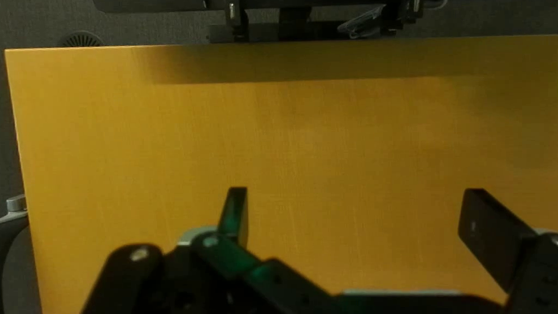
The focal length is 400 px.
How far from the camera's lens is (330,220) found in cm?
67.4

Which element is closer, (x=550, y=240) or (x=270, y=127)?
(x=550, y=240)

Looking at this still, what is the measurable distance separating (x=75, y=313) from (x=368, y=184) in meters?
0.55

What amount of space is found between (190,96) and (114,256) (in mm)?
554

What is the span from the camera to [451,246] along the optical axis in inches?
26.71

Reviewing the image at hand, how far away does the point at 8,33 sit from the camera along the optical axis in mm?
1556

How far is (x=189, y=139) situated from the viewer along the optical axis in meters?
0.65

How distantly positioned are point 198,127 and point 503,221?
56.0cm

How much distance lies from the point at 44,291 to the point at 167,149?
0.33 m

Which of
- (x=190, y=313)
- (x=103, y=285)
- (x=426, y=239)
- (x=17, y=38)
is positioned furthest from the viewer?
(x=17, y=38)

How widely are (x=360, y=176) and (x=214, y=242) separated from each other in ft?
1.85

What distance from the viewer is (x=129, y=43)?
1.55 metres

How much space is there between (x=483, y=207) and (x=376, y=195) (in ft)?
1.74

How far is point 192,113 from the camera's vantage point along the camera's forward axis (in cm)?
64.4

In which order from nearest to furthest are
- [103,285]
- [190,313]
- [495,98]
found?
[103,285]
[190,313]
[495,98]

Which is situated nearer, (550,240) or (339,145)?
(550,240)

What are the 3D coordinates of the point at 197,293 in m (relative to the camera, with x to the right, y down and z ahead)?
(-0.023, 0.039, 0.115)

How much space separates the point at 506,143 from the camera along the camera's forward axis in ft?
2.11

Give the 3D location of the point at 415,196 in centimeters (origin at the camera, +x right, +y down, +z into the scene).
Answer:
(22.7, 6.5, 66.2)

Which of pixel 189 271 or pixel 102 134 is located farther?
pixel 102 134

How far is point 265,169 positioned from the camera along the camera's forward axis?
65.9cm

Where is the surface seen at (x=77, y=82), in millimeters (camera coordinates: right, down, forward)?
(-320, -119, 634)

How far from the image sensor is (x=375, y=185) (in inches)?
25.96
